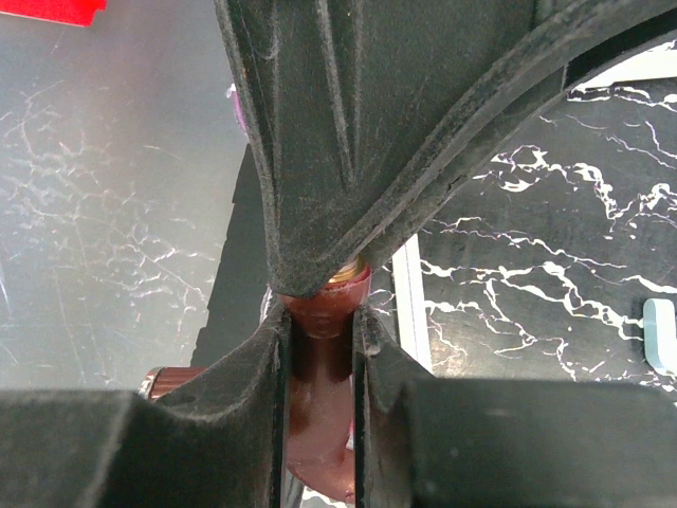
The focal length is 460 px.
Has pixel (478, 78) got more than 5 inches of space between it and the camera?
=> no
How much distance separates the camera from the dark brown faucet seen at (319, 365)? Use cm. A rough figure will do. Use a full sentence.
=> Looking through the camera, the dark brown faucet seen at (319, 365) is about 13 centimeters away.
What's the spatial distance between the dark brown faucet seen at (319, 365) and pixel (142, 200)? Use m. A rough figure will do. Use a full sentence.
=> A string stretched from the dark brown faucet seen at (319, 365) to pixel (142, 200) would measure 0.39 meters.
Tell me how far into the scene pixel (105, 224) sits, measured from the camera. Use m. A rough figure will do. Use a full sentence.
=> The distance from the camera to pixel (105, 224) is 0.46 meters.
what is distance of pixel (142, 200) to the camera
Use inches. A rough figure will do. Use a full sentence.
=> From where the picture was taken, pixel (142, 200) is about 18 inches away.
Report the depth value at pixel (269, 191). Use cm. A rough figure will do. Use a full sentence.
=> The depth of pixel (269, 191) is 11 centimeters.
